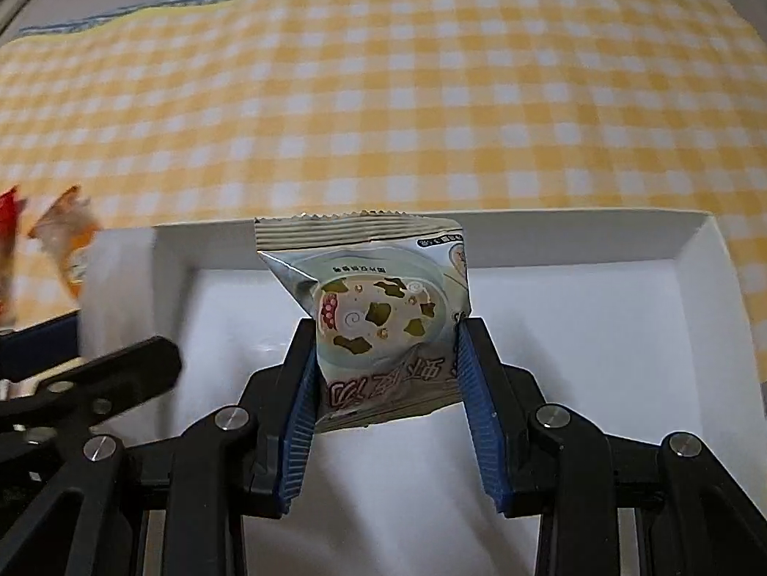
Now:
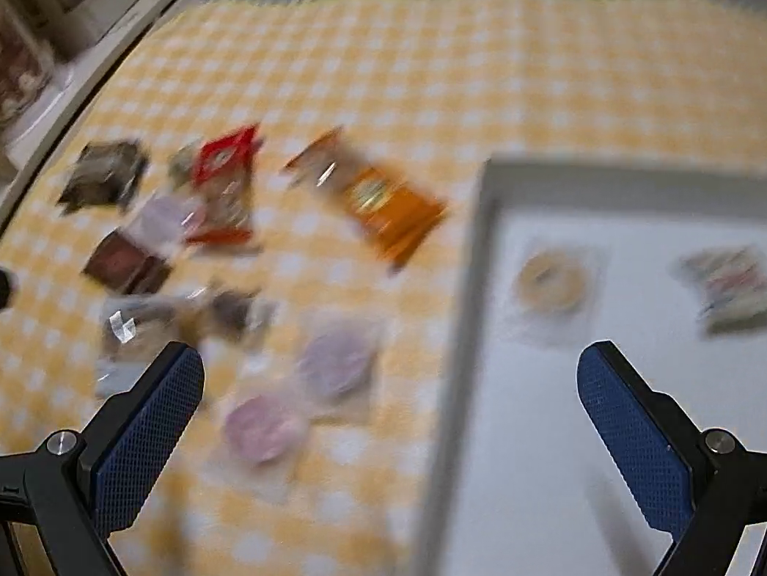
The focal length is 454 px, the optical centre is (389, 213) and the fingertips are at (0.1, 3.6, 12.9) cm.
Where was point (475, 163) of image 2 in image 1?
[188, 214]
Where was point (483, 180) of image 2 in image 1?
[154, 248]
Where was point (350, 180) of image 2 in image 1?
[70, 246]
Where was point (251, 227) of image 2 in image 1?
[6, 298]
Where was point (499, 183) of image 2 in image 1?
[182, 249]
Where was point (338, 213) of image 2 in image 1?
[64, 282]
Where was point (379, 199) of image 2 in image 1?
[85, 271]
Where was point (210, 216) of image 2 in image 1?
out of view
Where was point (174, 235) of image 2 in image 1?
out of view
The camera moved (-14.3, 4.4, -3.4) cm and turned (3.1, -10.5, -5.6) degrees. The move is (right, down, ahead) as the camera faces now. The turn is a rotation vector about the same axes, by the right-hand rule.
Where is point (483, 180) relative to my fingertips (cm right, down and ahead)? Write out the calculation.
In image 1: (154, 248)
Lens distortion: too large to triangulate
Estimated depth ≈ 27.2 cm
Right of the camera ≈ 5.8 cm
Down from the camera ≈ -2.0 cm
Offset = (right, down, depth) − fingertips = (5.8, -2.0, 27.2) − (0.1, 3.6, 12.9) = (5.7, -5.6, 14.3) cm
Is that point where the fingertips would close? no
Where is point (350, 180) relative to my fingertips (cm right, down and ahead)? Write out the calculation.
In image 1: (70, 246)
Lens distortion: too large to triangulate
Estimated depth ≈ 31.8 cm
Right of the camera = (x − centre x) × depth / focal length = (350 − 389) × 31.8 / 454 = -2.7 cm
Down from the camera = (y − centre y) × depth / focal length = (180 − 213) × 31.8 / 454 = -2.3 cm
Offset = (right, down, depth) − fingertips = (-2.7, -2.3, 31.8) − (0.1, 3.6, 12.9) = (-2.8, -5.9, 18.9) cm
Is that point where the fingertips would close? no
